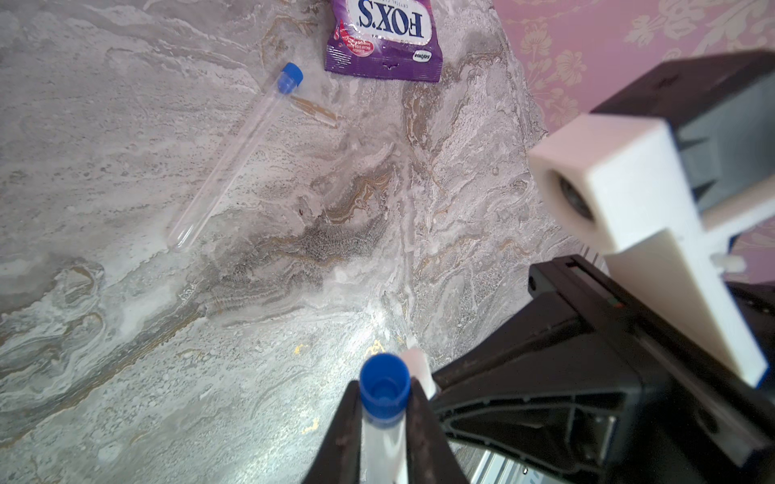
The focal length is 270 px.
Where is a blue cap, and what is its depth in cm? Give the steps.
Position in the image: (383, 372)
Endpoints: (359, 386), (409, 386)
Size in pixels = 409 − 359 = 50 px
Actual size ≈ 1.6 cm
Depth = focal length × actual size ÷ size in pixels = 270 × 1.6 ÷ 50 = 8.6 cm
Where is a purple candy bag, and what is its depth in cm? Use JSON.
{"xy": [383, 44], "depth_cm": 25.4}
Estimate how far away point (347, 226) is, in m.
0.253
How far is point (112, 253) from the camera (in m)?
0.172
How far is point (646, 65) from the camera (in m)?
0.375
